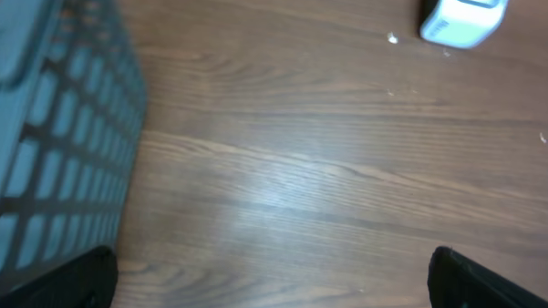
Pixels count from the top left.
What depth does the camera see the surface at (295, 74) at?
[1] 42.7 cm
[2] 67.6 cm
1
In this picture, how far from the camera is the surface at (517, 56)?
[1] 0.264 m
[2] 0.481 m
2
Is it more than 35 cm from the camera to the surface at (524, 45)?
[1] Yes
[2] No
1
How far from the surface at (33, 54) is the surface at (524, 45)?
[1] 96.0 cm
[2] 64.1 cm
2
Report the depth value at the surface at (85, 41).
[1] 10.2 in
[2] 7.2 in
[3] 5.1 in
2
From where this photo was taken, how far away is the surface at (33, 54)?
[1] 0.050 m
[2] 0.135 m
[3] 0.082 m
2
